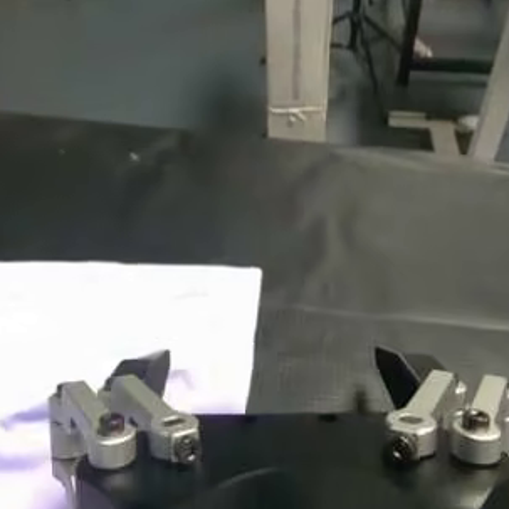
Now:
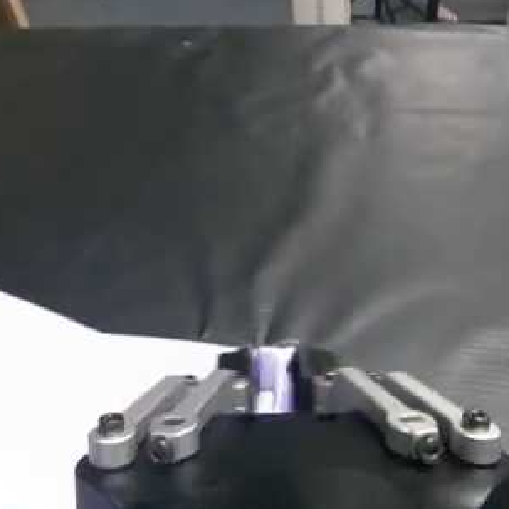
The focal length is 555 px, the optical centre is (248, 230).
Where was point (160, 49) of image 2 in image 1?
[97, 163]
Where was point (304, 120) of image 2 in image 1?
[289, 321]
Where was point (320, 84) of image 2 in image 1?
[309, 252]
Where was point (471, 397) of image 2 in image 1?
out of view
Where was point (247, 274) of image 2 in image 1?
out of view
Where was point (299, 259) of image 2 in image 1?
out of view
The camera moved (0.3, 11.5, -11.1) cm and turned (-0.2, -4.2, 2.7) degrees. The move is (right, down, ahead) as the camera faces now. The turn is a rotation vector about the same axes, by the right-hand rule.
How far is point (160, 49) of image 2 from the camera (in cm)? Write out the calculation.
Same point in image 1: (97, 163)
Lens distortion: small
Corrected for the turn = (97, 163) rotated by (0.2, 4.2, -2.7) degrees = (137, 168)
Disparity in y = 168 - 49 = 119 px
Pixels from centre = 168 - 230 = -62 px
Depth = (focal length * move down - pixels from centre * move ahead) / disparity = (555 * 11.5 - (-62) * (-11.1)) / 119 = (6382.5 - 688.2) / 119 = 5694.3 / 119 = 47.9 cm
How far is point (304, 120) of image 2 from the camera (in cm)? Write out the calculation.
Same point in image 1: (289, 321)
Lens distortion: small
Corrected for the turn = (289, 321) rotated by (0.2, 4.2, -2.7) degrees = (334, 317)
Disparity in y = 317 - 120 = 197 px
Pixels from centre = 317 - 230 = 87 px
Depth = (focal length * move down - pixels from centre * move ahead) / disparity = (555 * 11.5 - 87 * (-11.1)) / 197 = (6382.5 - (-965.7)) / 197 = 7348.2 / 197 = 37.3 cm
